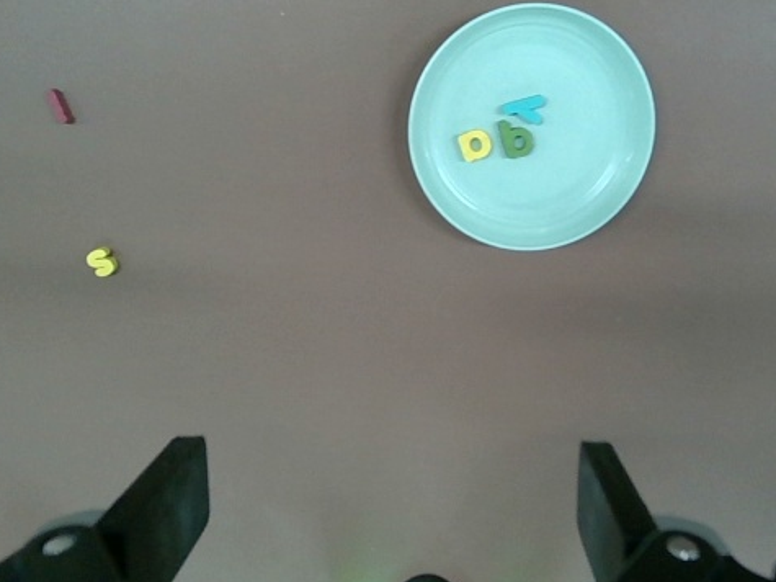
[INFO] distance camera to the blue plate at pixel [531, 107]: 0.519 m
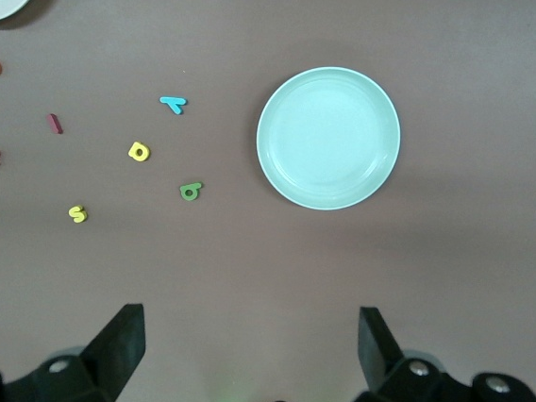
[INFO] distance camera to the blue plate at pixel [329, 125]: 0.521 m
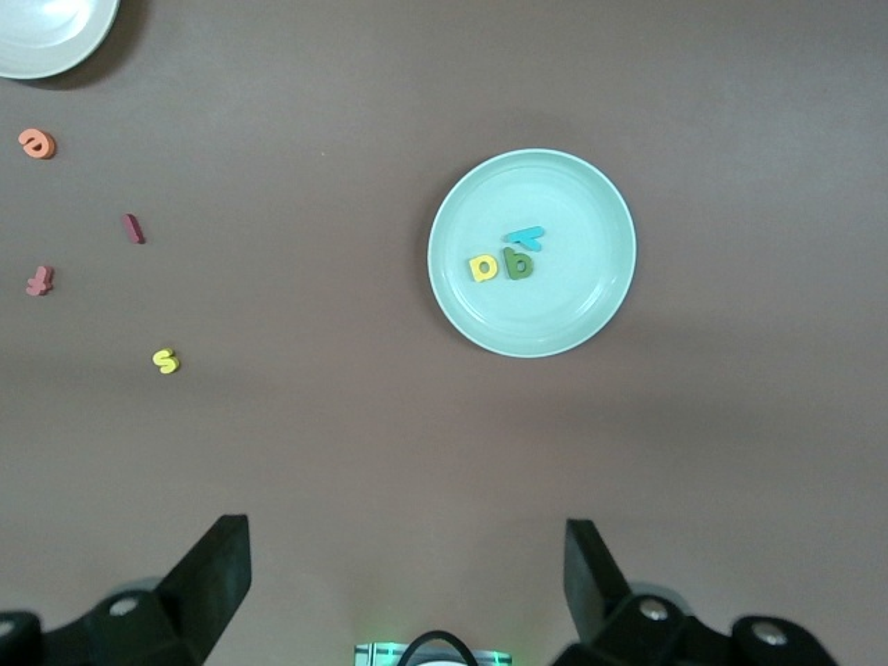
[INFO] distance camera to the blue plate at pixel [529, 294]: 0.544 m
